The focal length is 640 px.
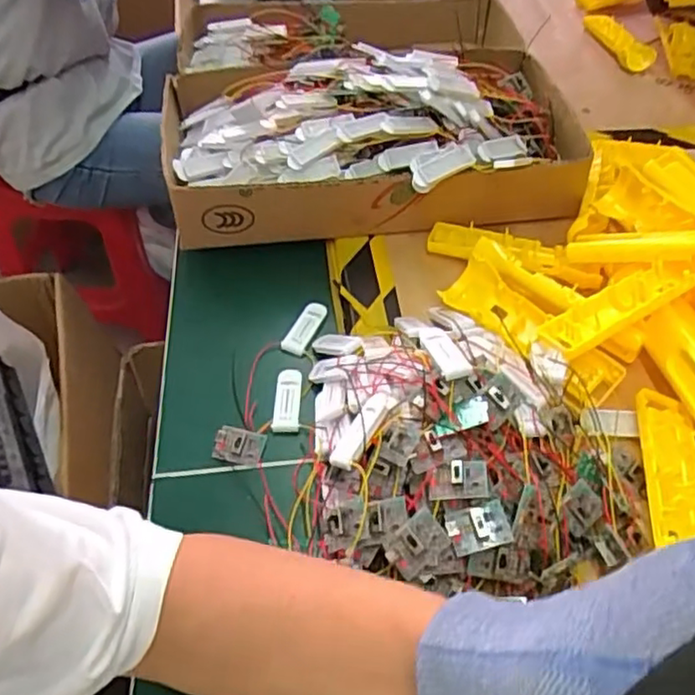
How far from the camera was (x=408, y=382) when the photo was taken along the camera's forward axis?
1.526 feet

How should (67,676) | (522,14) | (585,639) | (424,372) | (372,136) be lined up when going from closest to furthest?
1. (585,639)
2. (67,676)
3. (424,372)
4. (372,136)
5. (522,14)

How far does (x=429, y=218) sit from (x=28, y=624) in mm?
476

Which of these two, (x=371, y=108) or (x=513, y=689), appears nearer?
(x=513, y=689)

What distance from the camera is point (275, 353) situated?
56.5 cm

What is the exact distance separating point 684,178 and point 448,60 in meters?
0.28

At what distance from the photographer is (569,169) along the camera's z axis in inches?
23.56

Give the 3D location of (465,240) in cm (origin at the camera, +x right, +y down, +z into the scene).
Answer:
(11.3, -10.2, 60.5)

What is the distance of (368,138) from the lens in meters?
0.58

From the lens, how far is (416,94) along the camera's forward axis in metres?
0.60

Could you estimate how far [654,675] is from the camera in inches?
5.35

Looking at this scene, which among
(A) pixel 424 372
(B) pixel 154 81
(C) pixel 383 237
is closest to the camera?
(A) pixel 424 372

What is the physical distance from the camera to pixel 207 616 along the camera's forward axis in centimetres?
30.5

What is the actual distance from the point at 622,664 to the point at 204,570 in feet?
0.75

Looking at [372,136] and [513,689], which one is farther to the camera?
[372,136]

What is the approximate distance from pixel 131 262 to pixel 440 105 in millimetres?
925

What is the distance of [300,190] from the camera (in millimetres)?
577

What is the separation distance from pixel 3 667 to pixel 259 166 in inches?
16.96

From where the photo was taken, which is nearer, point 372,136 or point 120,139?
point 372,136

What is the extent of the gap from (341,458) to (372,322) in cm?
16.3

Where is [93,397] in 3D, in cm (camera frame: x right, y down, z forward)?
(-40.7, 7.8, 105.1)

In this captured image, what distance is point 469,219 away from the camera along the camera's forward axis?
63.7 centimetres

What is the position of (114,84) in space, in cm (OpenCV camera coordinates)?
(-39.9, -45.3, 109.2)
